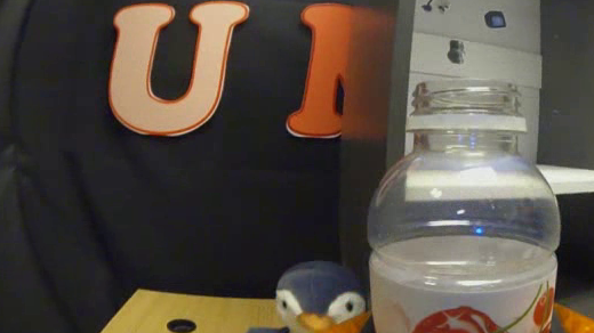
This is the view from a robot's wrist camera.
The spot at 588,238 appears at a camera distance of 421 millimeters.
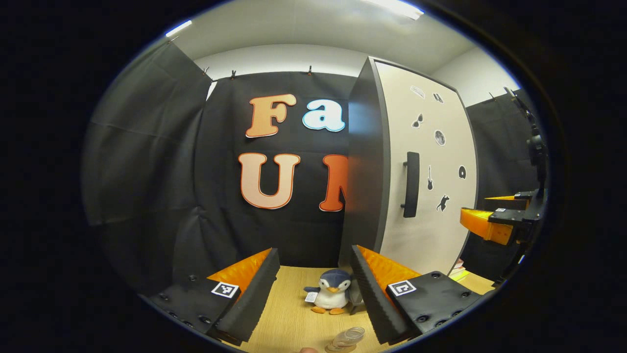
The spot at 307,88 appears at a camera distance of 836 millimeters.
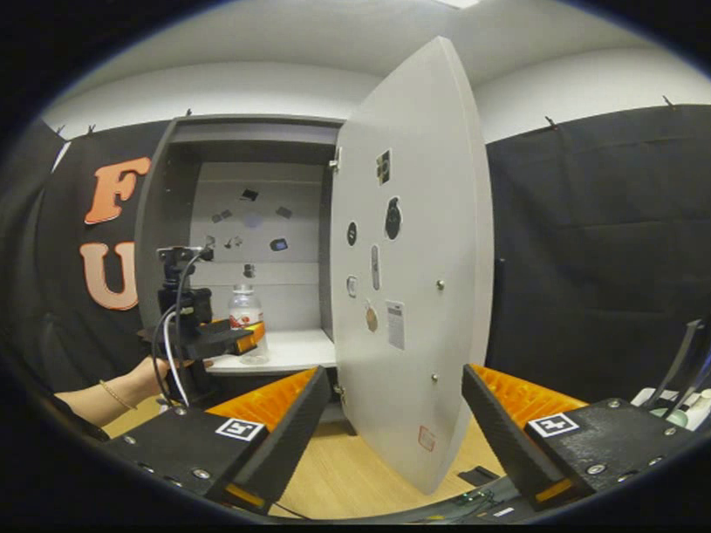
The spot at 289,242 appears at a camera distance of 866 millimeters.
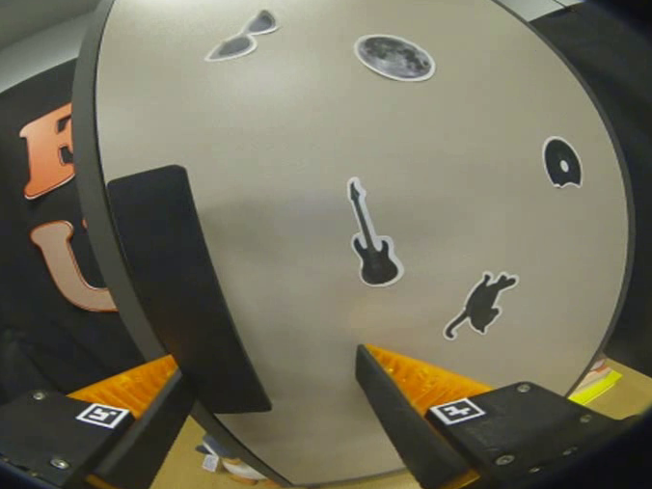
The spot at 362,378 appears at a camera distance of 137 millimeters.
